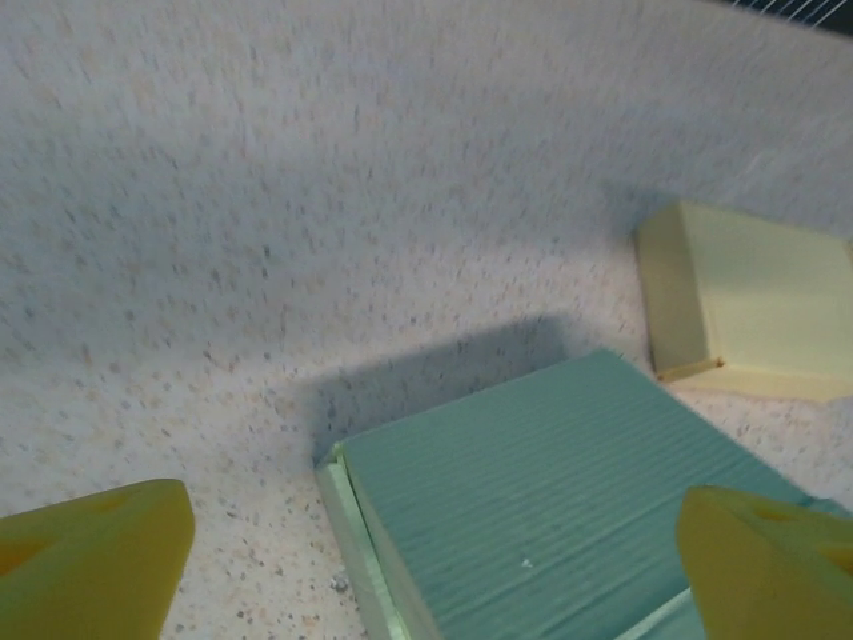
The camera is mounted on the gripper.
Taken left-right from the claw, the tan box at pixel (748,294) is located 0.181 m right.
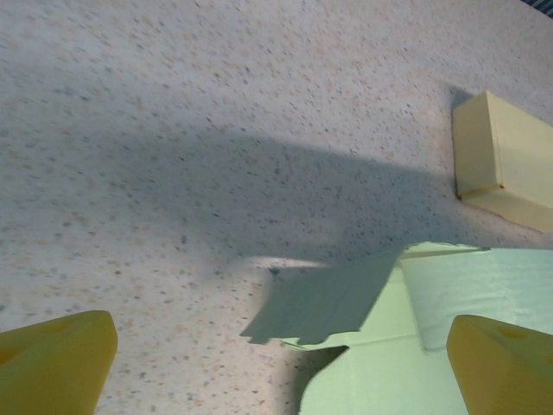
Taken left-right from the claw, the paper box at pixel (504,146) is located 0.207 m right.
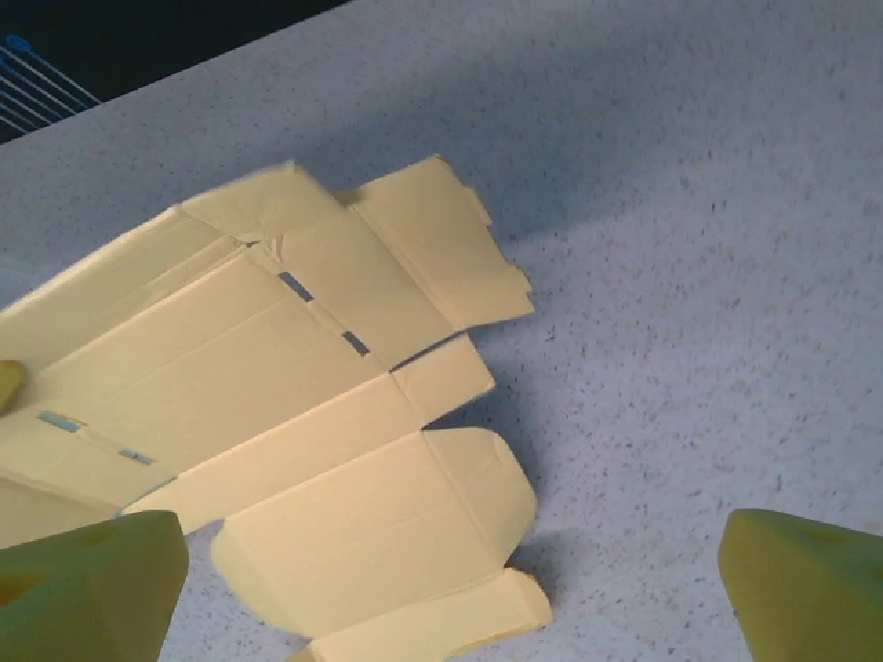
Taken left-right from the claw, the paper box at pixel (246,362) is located 0.093 m left.
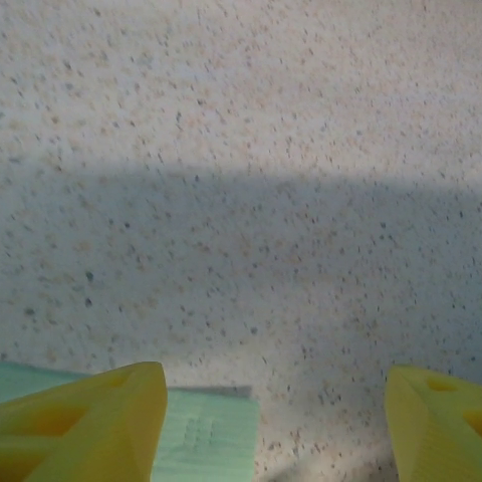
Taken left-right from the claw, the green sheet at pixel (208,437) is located 0.028 m left.
